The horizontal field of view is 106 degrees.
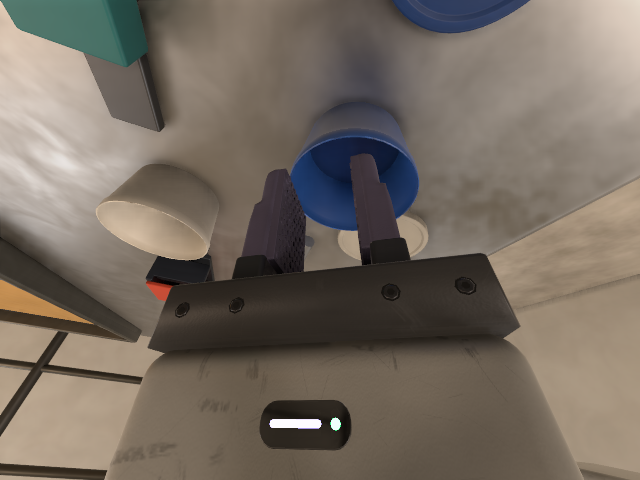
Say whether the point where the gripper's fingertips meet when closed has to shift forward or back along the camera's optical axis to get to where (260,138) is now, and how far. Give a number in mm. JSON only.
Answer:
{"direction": "forward", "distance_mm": 70}

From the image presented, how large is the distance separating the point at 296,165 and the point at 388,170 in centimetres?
8.5

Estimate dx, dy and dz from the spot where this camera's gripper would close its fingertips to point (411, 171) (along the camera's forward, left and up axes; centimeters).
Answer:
(3.7, -6.0, 2.1)

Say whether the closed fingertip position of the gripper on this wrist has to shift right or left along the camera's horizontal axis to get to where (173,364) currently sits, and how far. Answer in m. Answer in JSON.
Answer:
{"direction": "left", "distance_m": 0.041}

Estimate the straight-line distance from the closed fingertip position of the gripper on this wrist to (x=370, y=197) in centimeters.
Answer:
4.2

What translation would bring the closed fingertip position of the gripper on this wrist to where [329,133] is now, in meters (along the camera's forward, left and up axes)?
(0.010, -0.003, 0.035)

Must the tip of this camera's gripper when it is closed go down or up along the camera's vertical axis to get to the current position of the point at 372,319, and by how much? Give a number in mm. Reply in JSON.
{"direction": "down", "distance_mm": 46}

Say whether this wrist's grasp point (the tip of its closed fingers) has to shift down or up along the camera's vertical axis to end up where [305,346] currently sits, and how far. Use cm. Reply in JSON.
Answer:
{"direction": "down", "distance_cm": 5.3}

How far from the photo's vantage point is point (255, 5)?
131 mm

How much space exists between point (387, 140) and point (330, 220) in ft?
0.29

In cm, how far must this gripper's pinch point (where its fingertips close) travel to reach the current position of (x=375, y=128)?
5.0

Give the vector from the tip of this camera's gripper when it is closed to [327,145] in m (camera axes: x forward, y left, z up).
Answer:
(0.067, -0.003, 0.051)

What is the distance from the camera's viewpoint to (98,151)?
0.23 meters

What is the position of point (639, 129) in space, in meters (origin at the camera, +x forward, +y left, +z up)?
(0.161, -0.214, 0.074)

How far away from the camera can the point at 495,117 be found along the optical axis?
0.542 ft

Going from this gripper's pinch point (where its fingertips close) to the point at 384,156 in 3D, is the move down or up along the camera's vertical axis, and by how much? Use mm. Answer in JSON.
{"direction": "up", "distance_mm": 43}

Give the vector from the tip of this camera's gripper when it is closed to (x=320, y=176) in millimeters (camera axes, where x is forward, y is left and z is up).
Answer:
(87, 2, 31)

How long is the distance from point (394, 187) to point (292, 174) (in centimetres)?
8.4

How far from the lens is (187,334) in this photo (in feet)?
0.22

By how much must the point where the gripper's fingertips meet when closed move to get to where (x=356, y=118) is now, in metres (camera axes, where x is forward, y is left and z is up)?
(0.018, -0.019, 0.048)
